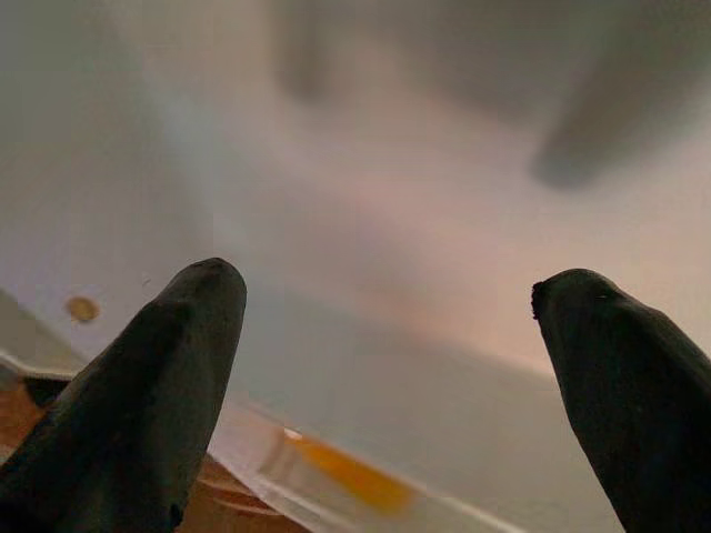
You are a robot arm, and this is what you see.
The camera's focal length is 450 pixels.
point <594, 343> depth from viewpoint (cm) ... 7.8
measured distance point <152, 414> to point <606, 443> (cm) ... 7.2
point <606, 443> range from camera (cm) ... 7.5
point <181, 273> camera depth (cm) ... 9.3
depth at point <152, 414> (cm) ... 6.0
dist point <410, 334> to point <427, 340> (cm) ... 0.7
